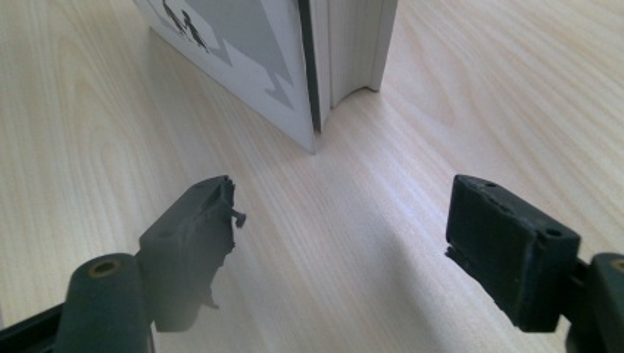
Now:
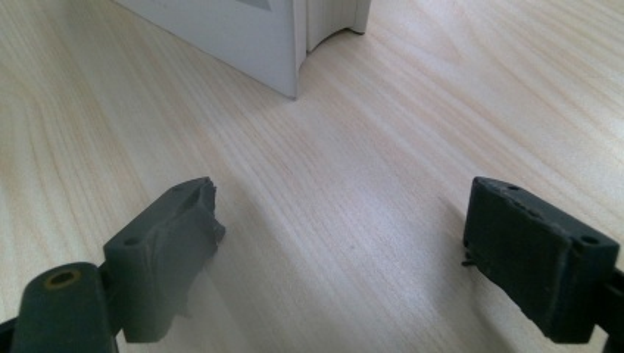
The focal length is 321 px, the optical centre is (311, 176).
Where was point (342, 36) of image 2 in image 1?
[357, 94]
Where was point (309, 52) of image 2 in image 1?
[333, 108]
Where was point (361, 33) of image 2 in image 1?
[376, 91]
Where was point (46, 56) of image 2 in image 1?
[136, 104]
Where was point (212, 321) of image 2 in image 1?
[249, 313]
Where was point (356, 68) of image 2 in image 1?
[366, 126]
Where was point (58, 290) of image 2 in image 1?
on the gripper
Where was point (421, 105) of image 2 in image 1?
[414, 163]
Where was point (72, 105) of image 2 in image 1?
[156, 147]
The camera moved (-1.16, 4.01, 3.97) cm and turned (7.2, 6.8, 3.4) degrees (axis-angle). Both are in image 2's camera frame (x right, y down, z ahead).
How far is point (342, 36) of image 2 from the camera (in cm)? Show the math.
Match in image 1: (357, 94)
Lens distortion: small
Corrected for the turn = (357, 94) rotated by (-7.2, -6.8, -3.4) degrees = (314, 135)
Shift in y = 135 - 36 = 99 px
Pixels from centre = 135 - 176 = -41 px
Depth = (focal length · move down - pixels from centre · move ahead) / shift = (321 · 4.01 - (-41) · 3.97) / 99 = (1287.21 - (-162.77)) / 99 = 1449.98 / 99 = 14.6 cm
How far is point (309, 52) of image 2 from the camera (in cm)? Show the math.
Match in image 1: (333, 108)
Lens distortion: small
Corrected for the turn = (333, 108) rotated by (-7.2, -6.8, -3.4) degrees = (292, 149)
Shift in y = 149 - 52 = 97 px
Pixels from centre = 149 - 176 = -27 px
Depth = (focal length · move down - pixels from centre · move ahead) / shift = (321 · 4.01 - (-27) · 3.97) / 97 = (1287.21 - (-107.19)) / 97 = 1394.4 / 97 = 14.4 cm
